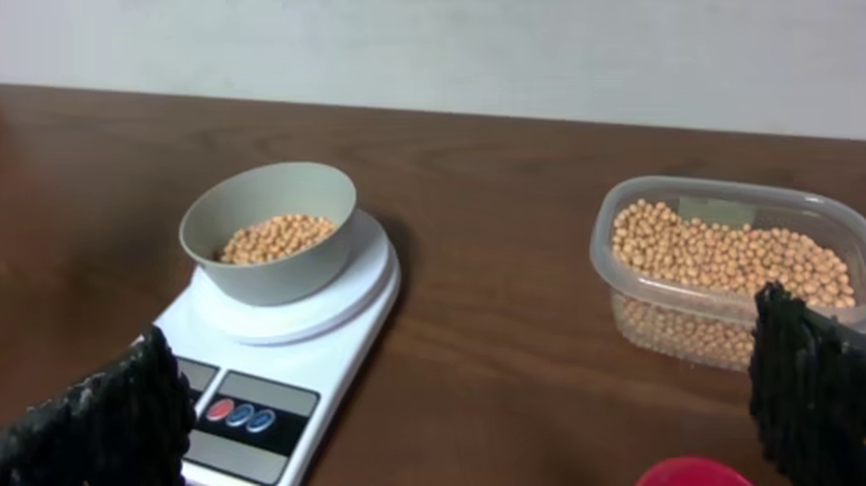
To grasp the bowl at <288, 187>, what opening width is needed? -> Something like 11.5 centimeters.
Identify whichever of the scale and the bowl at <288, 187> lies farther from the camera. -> The bowl is more distant.
